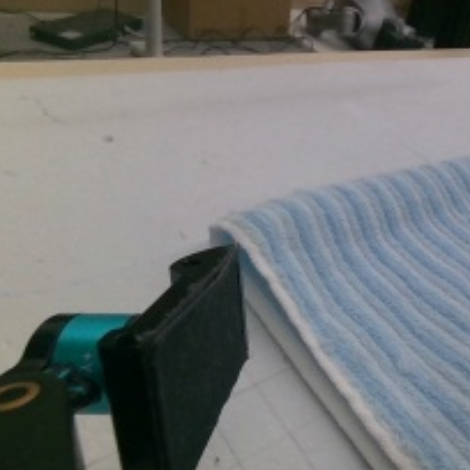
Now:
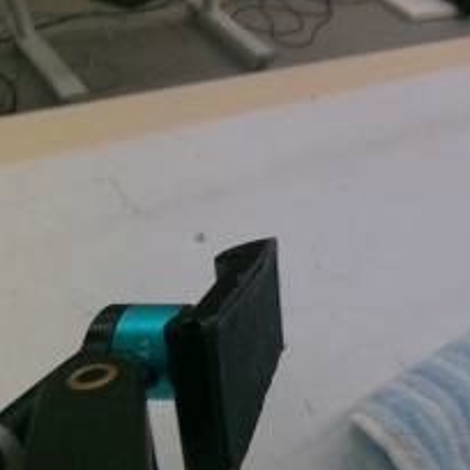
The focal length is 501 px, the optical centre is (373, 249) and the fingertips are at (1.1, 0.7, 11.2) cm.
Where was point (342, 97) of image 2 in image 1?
[244, 70]
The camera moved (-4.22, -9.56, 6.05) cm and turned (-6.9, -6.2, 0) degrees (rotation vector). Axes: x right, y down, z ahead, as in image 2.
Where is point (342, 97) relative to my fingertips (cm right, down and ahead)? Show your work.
Match in image 1: (244, 70)
Lens distortion: small
Without the rotation = (244, 70) rotated by (6.9, 6.2, 0) degrees = (295, 3)
Disparity in y = 3 - 97 = -94 px
Pixels from centre = 3 - 249 = -246 px
Depth = (focal length × move down - pixels from centre × move ahead) / disparity = (501 × (-9.56) - (-246) × 6.05) / (-94) = (-4789.56 - (-1488.3)) / (-94) = -3301.26 / (-94) = 35.1 cm
Right of the camera = (x - centre x) × depth / focal length = (342 - 373) × 35.1 / 501 = -2.2 cm
Down from the camera = (y - centre y) × depth / focal length = (97 - 249) × 35.1 / 501 = -10.6 cm
Offset = (right, down, depth) - fingertips = (-2.2, -10.6, 35.1) - (1.1, 0.7, 11.2) = (-3.3, -11.3, 23.9) cm
Is that point where the fingertips would close? no
